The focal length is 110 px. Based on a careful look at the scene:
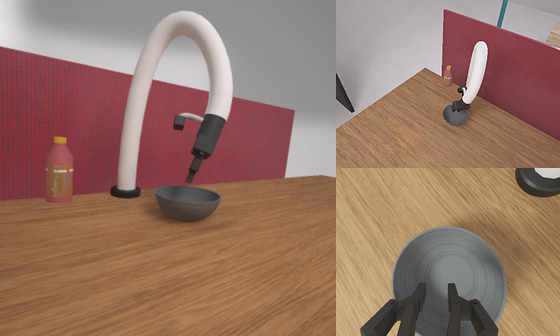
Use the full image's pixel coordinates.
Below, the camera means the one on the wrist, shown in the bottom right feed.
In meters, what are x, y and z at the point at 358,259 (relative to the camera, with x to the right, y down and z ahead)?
(-0.199, 0.017, 0.253)

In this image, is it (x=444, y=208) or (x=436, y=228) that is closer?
(x=436, y=228)

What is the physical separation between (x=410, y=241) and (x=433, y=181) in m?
0.140

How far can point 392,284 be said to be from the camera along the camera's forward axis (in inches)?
6.51

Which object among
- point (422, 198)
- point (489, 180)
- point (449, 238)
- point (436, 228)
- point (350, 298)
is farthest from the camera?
point (350, 298)

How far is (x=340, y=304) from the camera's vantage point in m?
0.257

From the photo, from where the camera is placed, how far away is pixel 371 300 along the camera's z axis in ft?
0.789

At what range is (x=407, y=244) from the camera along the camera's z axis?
0.164 meters

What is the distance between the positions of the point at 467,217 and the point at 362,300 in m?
0.276

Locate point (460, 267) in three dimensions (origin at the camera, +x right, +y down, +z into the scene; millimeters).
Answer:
(22, 28, 201)

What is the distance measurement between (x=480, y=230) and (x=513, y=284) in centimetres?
10.5

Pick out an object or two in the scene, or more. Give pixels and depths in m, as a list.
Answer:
- bowl (445, 265): 0.207 m

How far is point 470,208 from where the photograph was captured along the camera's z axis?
0.206 metres

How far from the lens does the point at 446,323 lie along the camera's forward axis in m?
0.175

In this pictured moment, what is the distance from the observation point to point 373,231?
0.814 feet

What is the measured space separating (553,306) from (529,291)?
3.9cm

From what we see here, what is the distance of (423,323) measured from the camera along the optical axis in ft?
0.558

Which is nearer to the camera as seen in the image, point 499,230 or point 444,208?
point 499,230
